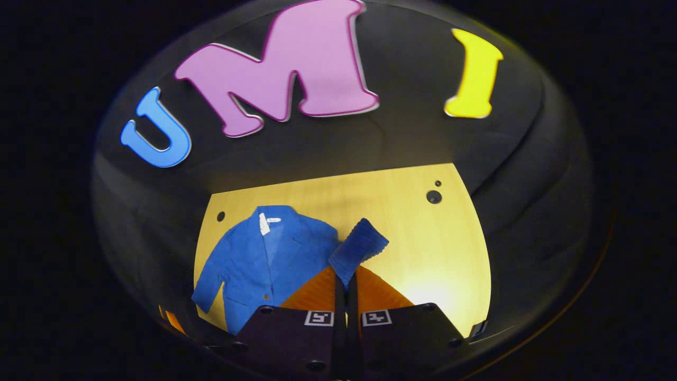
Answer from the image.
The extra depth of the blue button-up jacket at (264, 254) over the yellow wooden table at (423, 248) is 71 mm.
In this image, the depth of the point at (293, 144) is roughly 439 mm.
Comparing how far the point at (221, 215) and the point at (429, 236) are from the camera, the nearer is the point at (429, 236).
